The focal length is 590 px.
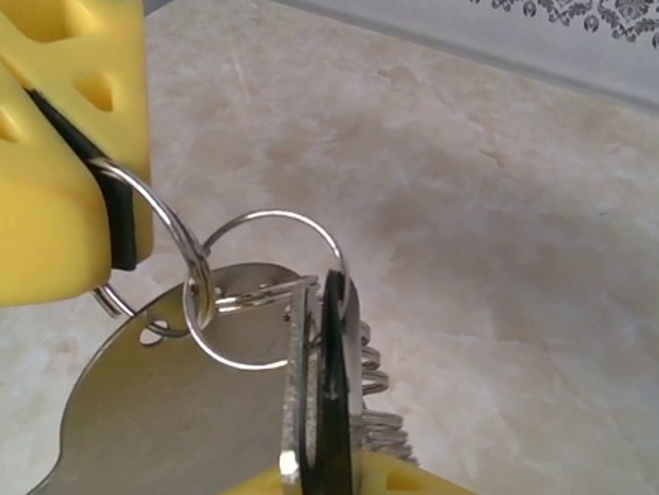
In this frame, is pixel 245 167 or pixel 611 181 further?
pixel 245 167

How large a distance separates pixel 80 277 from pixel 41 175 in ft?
0.043

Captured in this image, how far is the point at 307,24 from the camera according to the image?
677 millimetres

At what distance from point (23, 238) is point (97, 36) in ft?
0.100

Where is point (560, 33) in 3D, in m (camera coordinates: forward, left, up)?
(0.540, -0.212, 0.196)

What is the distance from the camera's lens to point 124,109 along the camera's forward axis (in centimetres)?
7.4

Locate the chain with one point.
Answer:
(382,428)

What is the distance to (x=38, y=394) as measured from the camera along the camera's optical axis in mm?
389

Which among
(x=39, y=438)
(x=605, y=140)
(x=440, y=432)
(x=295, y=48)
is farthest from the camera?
(x=295, y=48)

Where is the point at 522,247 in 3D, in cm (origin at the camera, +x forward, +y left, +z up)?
(41.2, -13.6, 0.0)

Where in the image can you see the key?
(337, 408)

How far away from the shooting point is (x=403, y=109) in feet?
1.777

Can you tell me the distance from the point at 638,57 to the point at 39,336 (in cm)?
53.1

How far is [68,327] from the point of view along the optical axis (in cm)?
42.6

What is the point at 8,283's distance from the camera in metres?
0.067

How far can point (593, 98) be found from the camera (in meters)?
0.512

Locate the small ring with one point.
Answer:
[261,215]

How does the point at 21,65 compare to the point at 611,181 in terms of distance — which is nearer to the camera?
the point at 21,65

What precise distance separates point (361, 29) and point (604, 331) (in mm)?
435

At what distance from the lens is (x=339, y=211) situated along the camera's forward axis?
1.522ft

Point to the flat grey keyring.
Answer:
(118, 423)
